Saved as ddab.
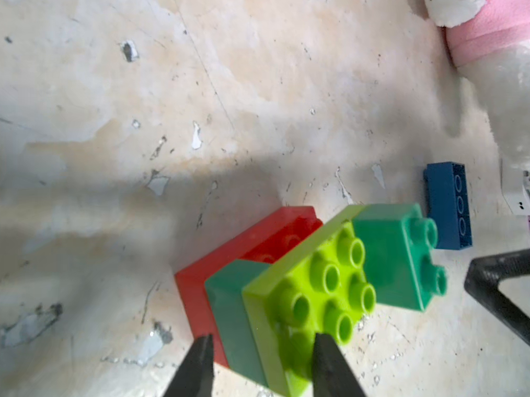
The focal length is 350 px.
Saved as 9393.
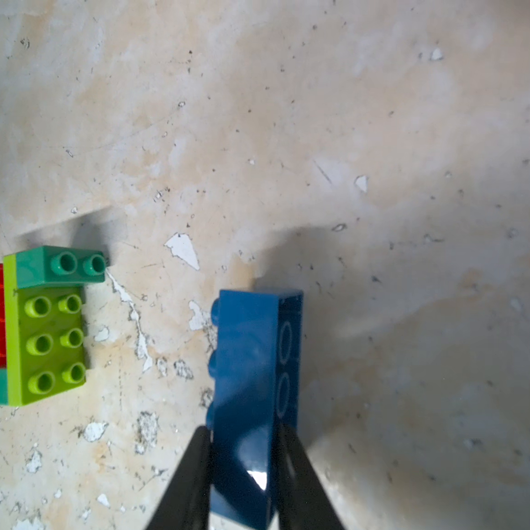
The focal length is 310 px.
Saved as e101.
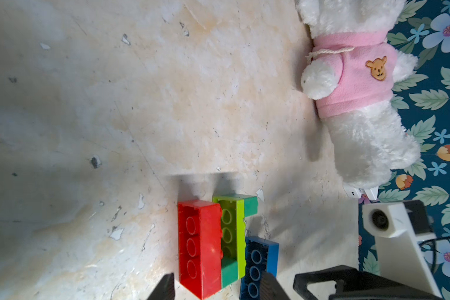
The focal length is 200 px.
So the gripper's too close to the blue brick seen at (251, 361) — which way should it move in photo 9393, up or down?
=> down
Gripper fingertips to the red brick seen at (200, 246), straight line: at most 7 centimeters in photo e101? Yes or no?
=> yes
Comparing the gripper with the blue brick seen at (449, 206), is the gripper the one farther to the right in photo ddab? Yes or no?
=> no
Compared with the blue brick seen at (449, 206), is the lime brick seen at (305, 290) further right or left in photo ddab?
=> left
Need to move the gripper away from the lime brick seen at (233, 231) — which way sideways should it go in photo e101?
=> left
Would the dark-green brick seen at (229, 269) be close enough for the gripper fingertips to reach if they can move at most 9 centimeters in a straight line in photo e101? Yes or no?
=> yes
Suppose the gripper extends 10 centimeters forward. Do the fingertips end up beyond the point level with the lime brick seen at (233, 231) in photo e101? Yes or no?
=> yes
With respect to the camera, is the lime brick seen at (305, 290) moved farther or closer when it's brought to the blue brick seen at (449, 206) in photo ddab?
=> farther
